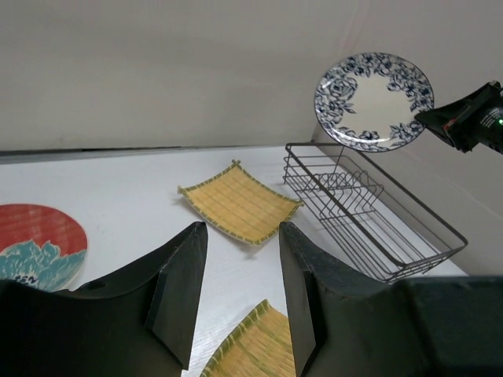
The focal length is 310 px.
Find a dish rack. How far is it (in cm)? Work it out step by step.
Position in the image: (390, 236)
Endpoints: (286, 149), (430, 269)
Size in pixels = √((430 - 286)² + (269 - 149)²) = 187 px
Actual size ≈ 44.3 cm
Depth = focal length × actual size / size in pixels = 310 × 44.3 / 187 = 73.4 cm
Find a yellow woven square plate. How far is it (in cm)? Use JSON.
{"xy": [248, 211], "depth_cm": 69.4}
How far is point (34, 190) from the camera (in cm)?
57.2
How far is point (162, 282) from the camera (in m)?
0.078
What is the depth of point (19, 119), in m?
0.612
